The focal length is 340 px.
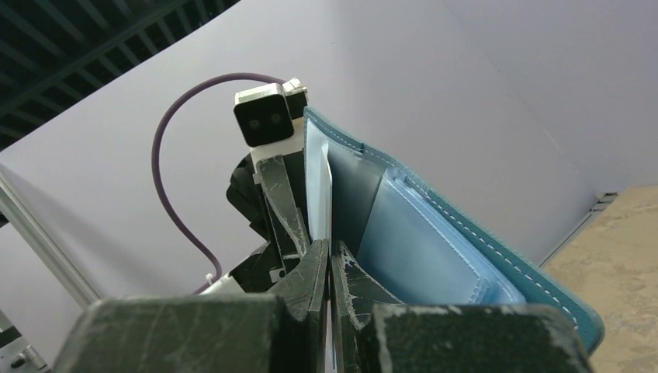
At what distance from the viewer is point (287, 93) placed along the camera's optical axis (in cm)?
27.0

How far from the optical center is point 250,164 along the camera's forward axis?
0.34 m

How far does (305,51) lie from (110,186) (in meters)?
0.52

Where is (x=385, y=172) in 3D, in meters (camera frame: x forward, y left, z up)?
(0.126, -0.019, 0.007)

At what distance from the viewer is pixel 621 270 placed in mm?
575

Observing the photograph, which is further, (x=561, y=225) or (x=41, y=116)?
(x=41, y=116)

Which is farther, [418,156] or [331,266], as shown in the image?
[418,156]

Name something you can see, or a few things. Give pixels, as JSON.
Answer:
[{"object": "card", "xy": [327, 210]}]

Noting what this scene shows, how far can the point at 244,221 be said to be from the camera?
2.398 feet

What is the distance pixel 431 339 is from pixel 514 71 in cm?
93.2

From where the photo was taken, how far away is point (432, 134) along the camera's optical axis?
0.80 m

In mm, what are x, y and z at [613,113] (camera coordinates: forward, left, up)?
(675, -564, 157)

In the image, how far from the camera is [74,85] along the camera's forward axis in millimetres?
3015

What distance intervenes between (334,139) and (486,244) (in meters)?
0.08

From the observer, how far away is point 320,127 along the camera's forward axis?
0.526 ft

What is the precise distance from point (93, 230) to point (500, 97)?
3.205 ft

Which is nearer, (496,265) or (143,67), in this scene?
(496,265)

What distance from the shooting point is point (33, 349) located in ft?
2.45
